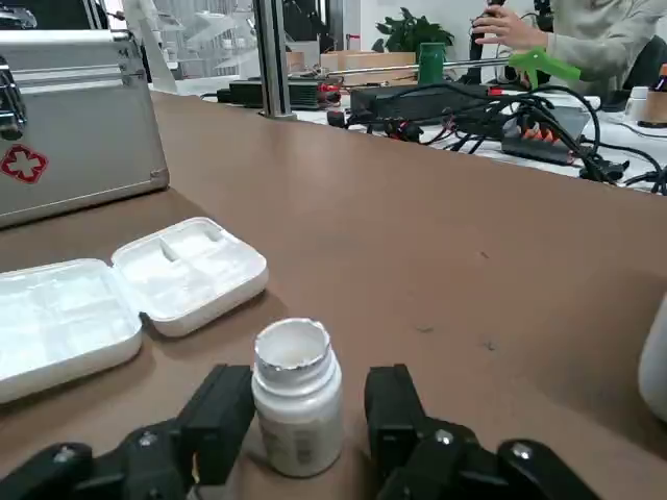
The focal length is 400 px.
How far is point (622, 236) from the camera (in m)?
0.32
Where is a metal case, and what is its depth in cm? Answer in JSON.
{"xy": [81, 146], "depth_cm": 37.8}
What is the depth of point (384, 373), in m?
0.14
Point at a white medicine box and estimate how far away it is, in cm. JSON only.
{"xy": [70, 323], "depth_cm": 21.9}
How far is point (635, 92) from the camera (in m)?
0.73
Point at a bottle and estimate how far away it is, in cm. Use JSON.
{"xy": [297, 377], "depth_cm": 13.1}
